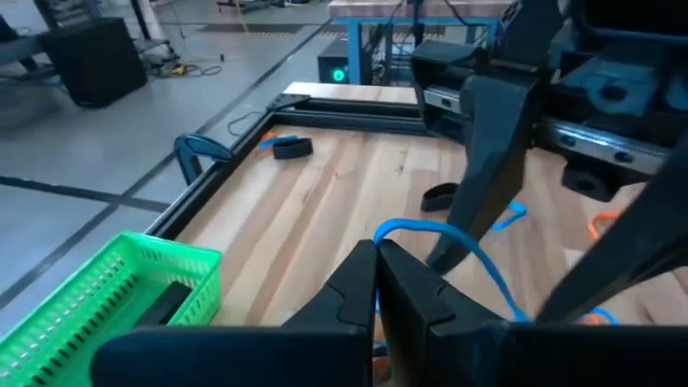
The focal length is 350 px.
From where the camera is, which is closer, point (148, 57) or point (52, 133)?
point (52, 133)

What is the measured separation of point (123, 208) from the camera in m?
1.82

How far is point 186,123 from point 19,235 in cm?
123.5

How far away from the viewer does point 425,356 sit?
0.06 m

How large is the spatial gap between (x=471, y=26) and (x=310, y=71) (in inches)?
87.17

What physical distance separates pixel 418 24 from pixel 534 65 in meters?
1.44

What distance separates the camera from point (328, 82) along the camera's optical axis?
210.1cm

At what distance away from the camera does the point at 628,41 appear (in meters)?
0.12

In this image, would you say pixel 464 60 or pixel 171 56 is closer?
pixel 464 60

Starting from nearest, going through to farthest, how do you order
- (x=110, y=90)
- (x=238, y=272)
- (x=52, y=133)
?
(x=238, y=272) → (x=52, y=133) → (x=110, y=90)

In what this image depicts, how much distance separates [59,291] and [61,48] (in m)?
3.26

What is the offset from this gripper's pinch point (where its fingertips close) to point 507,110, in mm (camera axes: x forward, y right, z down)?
(23, 52, -52)

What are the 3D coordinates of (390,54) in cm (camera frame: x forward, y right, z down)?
(233.1, 29.9, -95.4)

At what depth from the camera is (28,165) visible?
222.5 cm

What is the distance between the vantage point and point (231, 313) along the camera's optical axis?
0.31m

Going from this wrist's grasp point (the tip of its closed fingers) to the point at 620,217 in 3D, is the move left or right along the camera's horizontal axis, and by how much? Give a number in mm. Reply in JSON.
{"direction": "right", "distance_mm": 73}

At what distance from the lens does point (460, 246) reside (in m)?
0.12

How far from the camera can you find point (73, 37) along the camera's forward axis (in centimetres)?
258.3

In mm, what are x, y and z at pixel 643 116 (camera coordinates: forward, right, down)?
(123, 106, -28)

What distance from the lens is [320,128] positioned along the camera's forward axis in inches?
22.70

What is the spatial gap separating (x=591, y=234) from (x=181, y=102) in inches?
123.81

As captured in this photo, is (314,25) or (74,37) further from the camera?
(314,25)

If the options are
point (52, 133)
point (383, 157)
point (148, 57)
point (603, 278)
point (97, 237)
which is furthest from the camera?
point (148, 57)

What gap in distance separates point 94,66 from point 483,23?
2.96 m

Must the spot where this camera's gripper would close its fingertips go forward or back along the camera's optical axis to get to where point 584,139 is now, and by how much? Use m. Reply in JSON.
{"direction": "forward", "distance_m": 0.028}

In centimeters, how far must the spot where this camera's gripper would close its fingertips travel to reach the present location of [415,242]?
26.8

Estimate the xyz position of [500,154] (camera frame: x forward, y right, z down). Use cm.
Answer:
(13.3, 5.9, -1.6)
